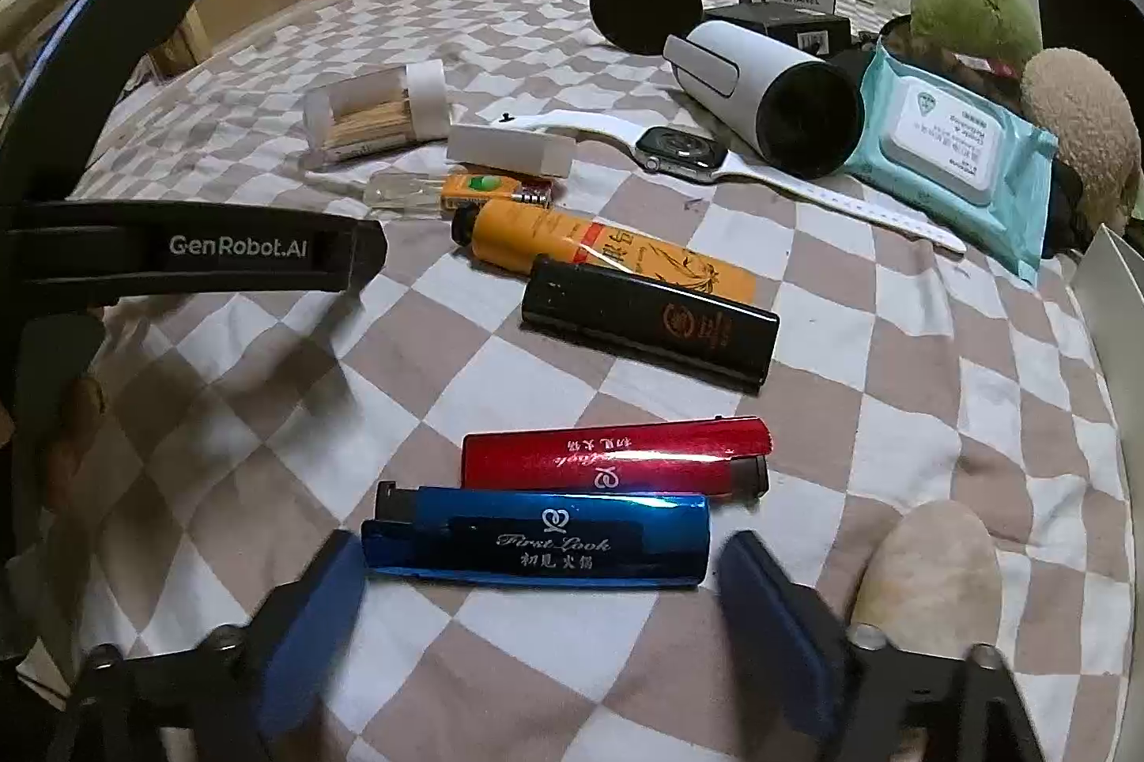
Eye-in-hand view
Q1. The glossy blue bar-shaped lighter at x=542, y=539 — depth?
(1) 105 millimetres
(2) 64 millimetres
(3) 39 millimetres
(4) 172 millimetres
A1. (1) 105 millimetres

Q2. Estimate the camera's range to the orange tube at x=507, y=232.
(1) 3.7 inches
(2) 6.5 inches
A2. (2) 6.5 inches

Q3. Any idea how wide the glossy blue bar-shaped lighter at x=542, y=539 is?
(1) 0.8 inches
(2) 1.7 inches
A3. (1) 0.8 inches

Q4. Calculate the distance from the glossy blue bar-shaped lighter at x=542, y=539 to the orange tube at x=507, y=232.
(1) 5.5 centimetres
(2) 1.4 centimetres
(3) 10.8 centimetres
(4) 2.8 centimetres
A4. (3) 10.8 centimetres

